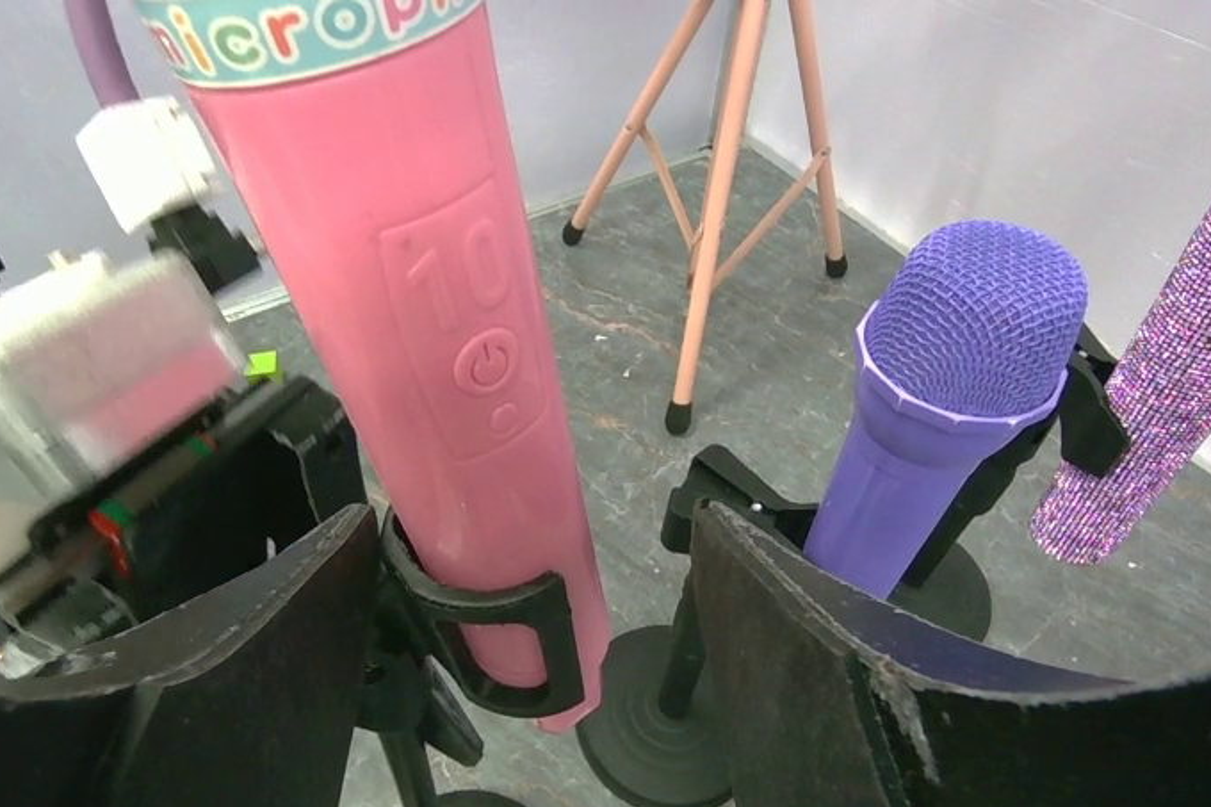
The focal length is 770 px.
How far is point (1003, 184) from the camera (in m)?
0.662
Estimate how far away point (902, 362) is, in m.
0.189
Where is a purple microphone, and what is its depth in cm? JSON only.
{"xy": [969, 330], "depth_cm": 17.5}
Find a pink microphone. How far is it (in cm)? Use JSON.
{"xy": [344, 88], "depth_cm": 7.6}
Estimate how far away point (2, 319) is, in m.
0.112
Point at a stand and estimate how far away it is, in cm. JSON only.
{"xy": [706, 271], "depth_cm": 53.3}
